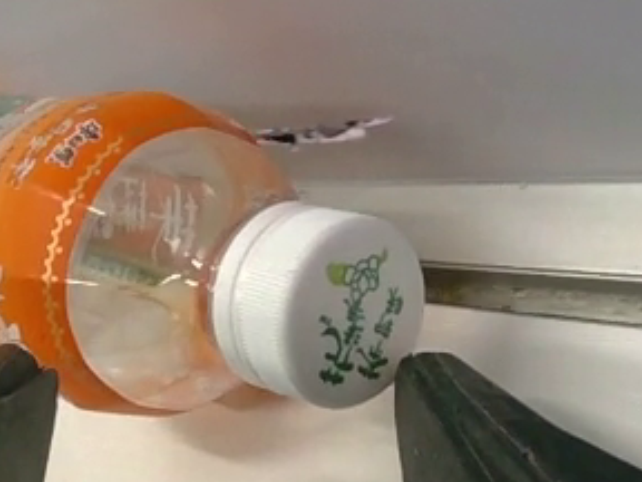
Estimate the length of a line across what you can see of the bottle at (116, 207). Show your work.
Physical span: about 5.6 cm
Edge pixels: (115, 411), (118, 94)
Span in pixels = sqrt((118 - 115)^2 + (411 - 94)^2) = 317 px
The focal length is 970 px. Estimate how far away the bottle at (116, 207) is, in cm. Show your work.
Distance = focal length * physical span / span in pixels = 970 * 5.6 / 317 = 17.1 cm
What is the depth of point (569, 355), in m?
0.153
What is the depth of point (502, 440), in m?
0.104
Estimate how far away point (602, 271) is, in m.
0.172
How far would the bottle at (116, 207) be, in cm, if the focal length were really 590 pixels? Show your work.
Distance = focal length * physical span / span in pixels = 590 * 5.6 / 317 = 10.4 cm
